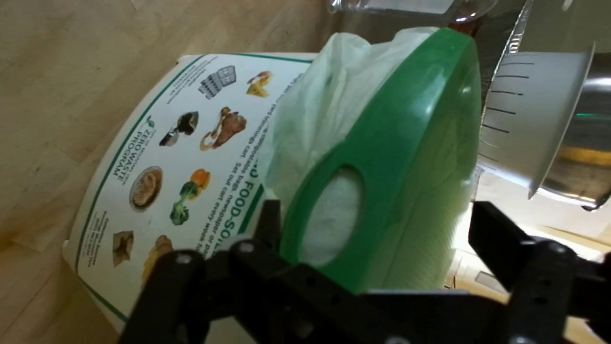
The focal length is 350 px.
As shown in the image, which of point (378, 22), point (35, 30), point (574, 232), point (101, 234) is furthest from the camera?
point (574, 232)

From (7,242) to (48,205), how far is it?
0.030m

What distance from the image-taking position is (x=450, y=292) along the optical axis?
3.81 inches

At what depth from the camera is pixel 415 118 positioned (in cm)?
14.8

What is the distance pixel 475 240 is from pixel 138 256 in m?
0.181

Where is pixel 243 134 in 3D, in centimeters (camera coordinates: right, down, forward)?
(-3.8, -2.3, 20.6)

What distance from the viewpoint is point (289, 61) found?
0.235 metres

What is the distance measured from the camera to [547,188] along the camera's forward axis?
1.793 ft

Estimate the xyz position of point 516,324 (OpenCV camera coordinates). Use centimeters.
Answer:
(4.4, 3.2, 7.4)

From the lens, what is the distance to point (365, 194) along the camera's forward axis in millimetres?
141

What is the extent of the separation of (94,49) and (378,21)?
0.397 metres

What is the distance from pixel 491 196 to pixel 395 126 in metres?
2.699

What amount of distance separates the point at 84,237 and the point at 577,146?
0.596 meters

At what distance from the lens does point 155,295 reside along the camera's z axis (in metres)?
0.091

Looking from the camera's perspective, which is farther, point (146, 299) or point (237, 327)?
point (237, 327)

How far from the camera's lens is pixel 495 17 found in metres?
0.559

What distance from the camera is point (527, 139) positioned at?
51.0 cm

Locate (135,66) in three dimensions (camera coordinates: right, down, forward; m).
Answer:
(-0.124, -0.077, 0.251)

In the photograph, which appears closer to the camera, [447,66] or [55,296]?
[447,66]

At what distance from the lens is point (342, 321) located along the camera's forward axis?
0.075 m

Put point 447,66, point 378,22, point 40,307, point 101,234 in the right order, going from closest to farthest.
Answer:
1. point 447,66
2. point 101,234
3. point 40,307
4. point 378,22

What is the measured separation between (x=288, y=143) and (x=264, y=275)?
9.2cm

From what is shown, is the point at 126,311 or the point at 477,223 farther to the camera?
the point at 126,311
